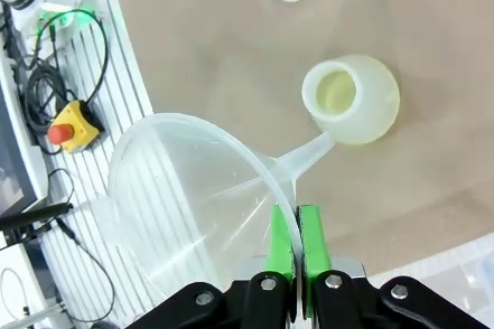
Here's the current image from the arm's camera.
### 0.02 m: is the little yellow-green liquid at column 336, row 88 wider than that?
A) Yes B) No
A)

### Depth to the little yellow-green liquid at column 336, row 88, please.
A) 0.320 m B) 0.585 m C) 1.952 m D) 1.068 m
A)

### If I'm looking through this camera, how far away is the funnel at column 194, row 195?
A) 1.543 m B) 0.171 m C) 0.741 m D) 0.356 m
B)

### Please estimate how far the little yellow-green liquid at column 336, row 88 lies from the funnel at column 194, row 195.
A) 0.592 m B) 0.180 m C) 0.327 m D) 1.073 m
B)

